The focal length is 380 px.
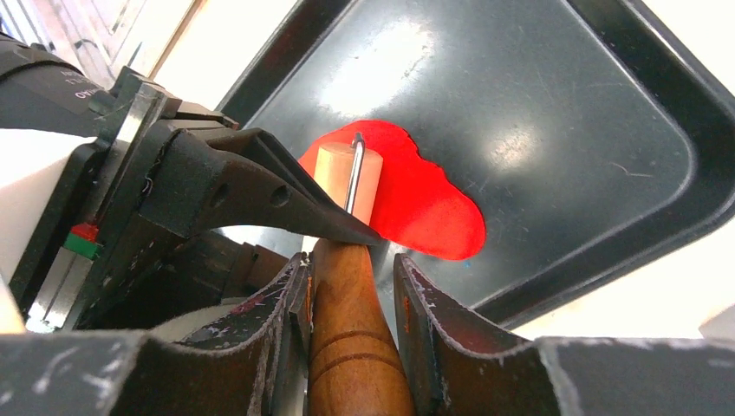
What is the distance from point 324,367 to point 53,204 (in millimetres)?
74

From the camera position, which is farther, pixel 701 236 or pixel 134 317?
pixel 701 236

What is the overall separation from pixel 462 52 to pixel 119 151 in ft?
0.631

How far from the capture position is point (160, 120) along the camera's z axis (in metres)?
0.085

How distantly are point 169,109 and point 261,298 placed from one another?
0.053 m

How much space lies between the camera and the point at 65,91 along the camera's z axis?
113mm

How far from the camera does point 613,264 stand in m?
0.177

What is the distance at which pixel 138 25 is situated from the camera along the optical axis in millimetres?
363

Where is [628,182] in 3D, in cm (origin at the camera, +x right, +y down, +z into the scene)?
(13.2, -1.4, 18.8)

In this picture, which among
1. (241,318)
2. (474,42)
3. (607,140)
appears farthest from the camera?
(474,42)

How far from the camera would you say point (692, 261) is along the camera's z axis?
178 millimetres

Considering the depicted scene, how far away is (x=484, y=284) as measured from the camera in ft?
0.748

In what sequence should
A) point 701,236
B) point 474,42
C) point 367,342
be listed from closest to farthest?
point 367,342 → point 701,236 → point 474,42

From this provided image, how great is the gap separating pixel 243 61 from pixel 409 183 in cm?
17.7

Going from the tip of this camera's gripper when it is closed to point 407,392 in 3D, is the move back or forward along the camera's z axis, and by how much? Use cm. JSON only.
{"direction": "back", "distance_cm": 5.3}

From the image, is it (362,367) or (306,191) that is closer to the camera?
(362,367)

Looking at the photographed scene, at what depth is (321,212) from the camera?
0.489ft

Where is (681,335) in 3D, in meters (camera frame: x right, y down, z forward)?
(0.155, 0.062, 0.183)

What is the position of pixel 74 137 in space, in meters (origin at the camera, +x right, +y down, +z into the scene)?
(-0.068, -0.017, 0.086)

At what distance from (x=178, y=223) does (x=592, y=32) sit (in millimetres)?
209

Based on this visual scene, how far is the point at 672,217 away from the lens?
0.568 feet

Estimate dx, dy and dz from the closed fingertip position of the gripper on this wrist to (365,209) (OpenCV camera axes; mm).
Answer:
(3, -21, 63)

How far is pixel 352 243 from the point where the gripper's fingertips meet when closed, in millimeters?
23

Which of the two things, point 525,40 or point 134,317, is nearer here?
point 134,317

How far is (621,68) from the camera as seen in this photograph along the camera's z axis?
0.605ft

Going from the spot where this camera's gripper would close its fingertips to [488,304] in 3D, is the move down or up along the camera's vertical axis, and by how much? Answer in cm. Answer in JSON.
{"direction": "down", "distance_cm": 3.7}

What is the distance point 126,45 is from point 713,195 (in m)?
0.479
